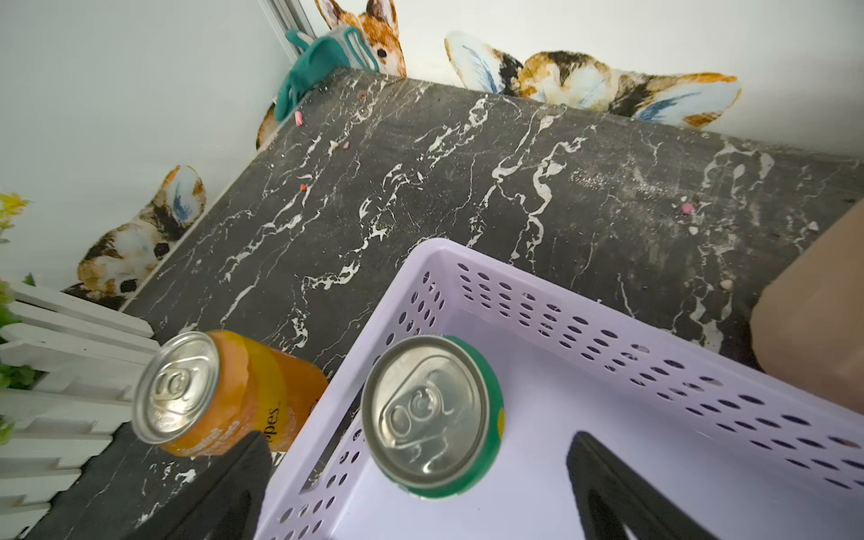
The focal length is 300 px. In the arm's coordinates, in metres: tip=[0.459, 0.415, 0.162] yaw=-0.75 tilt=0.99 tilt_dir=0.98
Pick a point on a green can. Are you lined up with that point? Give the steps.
Green can: pixel (433, 402)
Going straight down, the gripper lands at: (436, 448)
Gap right in the picture: about -0.001 m
Gap up in the picture: about 0.016 m
Picture right, in the arm's axes = (cos(yaw), sin(yaw)) = (cos(-0.75), sin(-0.75)) = (0.732, -0.682)
Picture up, in the arm's axes = (-sin(yaw), cos(yaw)) = (0.682, 0.732)
Move = gap right * picture right + gap up * picture up = -0.001 * (0.732, -0.682) + 0.016 * (0.682, 0.732) = (0.010, 0.012) m
Goal = tip + move = (0.459, 0.415) + (0.010, 0.012) = (0.469, 0.427) m
Distance to move = sqrt(0.010^2 + 0.012^2) = 0.016 m
Lined up (within 0.02 m)? 0.016 < 0.02, so yes
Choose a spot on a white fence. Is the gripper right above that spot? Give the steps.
White fence: pixel (94, 347)
Going straight down, the gripper lands at: (436, 448)
Gap right in the picture: about -0.306 m
Gap up in the picture: about 0.070 m
Picture right, in the arm's axes = (cos(yaw), sin(yaw)) = (cos(-0.75), sin(-0.75)) = (0.732, -0.682)
Picture up, in the arm's axes = (-sin(yaw), cos(yaw)) = (0.682, 0.732)
Move = gap right * picture right + gap up * picture up = -0.306 * (0.732, -0.682) + 0.070 * (0.682, 0.732) = (-0.176, 0.260) m
Goal = tip + move = (0.459, 0.415) + (-0.176, 0.260) = (0.283, 0.675) m
Distance to move = sqrt((-0.176)^2 + 0.260^2) = 0.314 m
Lined up (within 0.02 m)? 0.314 >= 0.02, so no
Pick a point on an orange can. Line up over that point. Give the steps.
Orange can: pixel (220, 387)
Going straight down, the gripper lands at: (436, 448)
Gap right in the picture: about -0.114 m
Gap up in the picture: about 0.026 m
Picture right, in the arm's axes = (cos(yaw), sin(yaw)) = (cos(-0.75), sin(-0.75)) = (0.732, -0.682)
Picture up, in the arm's axes = (-sin(yaw), cos(yaw)) = (0.682, 0.732)
Move = gap right * picture right + gap up * picture up = -0.114 * (0.732, -0.682) + 0.026 * (0.682, 0.732) = (-0.066, 0.097) m
Goal = tip + move = (0.459, 0.415) + (-0.066, 0.097) = (0.393, 0.512) m
Distance to move = sqrt((-0.066)^2 + 0.097^2) = 0.117 m
Lined up already (within 0.02 m)? 0.117 >= 0.02, so no
